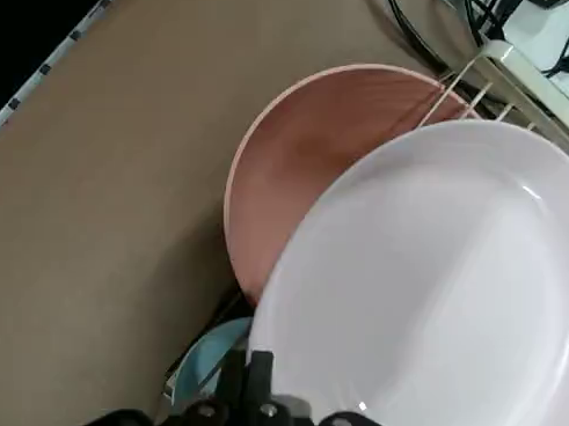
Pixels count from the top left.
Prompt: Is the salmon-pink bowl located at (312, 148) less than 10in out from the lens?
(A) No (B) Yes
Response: (A) No

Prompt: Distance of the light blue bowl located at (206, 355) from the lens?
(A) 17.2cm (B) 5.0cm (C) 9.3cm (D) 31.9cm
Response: (D) 31.9cm

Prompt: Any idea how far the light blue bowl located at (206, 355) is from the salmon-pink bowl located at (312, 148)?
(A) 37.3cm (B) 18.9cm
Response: (B) 18.9cm

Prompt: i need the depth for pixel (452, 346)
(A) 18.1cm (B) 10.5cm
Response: (A) 18.1cm

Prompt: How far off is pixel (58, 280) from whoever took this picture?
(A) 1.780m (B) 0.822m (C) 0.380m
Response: (C) 0.380m

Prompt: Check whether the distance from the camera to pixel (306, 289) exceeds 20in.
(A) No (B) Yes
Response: (A) No

